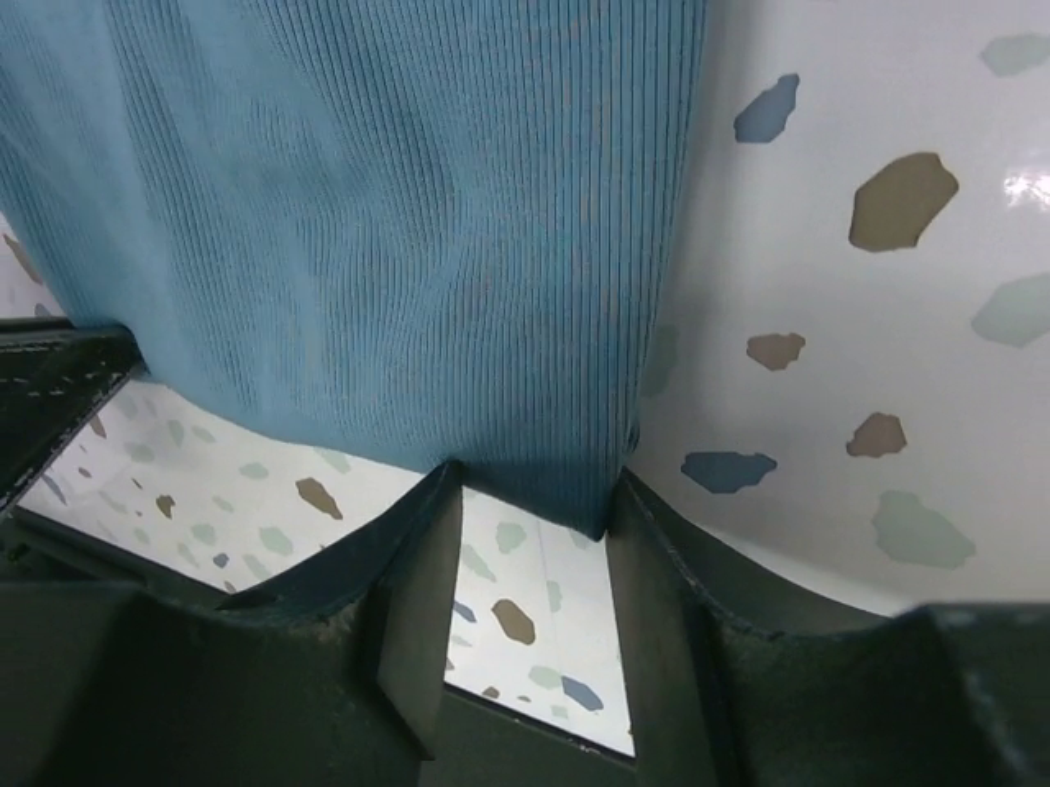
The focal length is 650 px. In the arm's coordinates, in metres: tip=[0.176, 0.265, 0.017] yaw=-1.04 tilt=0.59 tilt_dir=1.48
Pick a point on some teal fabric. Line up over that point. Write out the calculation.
Teal fabric: pixel (369, 222)
Where the gripper would land: (532, 481)
Offset right in the image ≈ -0.039 m
Offset up in the image ≈ 0.054 m
Image right, in the arm's axes = (cos(yaw), sin(yaw)) = (cos(-1.04), sin(-1.04)) = (0.506, -0.862)
Image up, in the arm's axes = (-sin(yaw), cos(yaw)) = (0.862, 0.506)
Move = offset right × image right + offset up × image up = -0.039 × (0.506, -0.862) + 0.054 × (0.862, 0.506) = (0.027, 0.061) m
Target = tip + move = (0.176, 0.265) + (0.027, 0.061) = (0.203, 0.326) m
Distance to move = √(0.027² + 0.061²) = 0.067 m
Lined up to begin with (within 0.02 m)? 0.067 ≥ 0.02, so no
